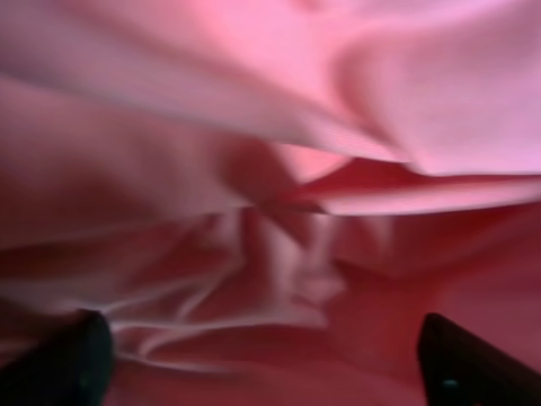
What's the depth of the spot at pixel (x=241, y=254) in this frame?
10.4 cm.

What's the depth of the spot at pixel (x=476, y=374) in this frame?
6.8 cm.

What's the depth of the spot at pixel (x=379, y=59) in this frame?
8.7 cm.

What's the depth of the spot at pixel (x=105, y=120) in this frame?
7.4 cm.

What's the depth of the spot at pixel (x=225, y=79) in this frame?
7.6 cm.

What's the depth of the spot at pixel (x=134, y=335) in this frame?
10.2 cm.

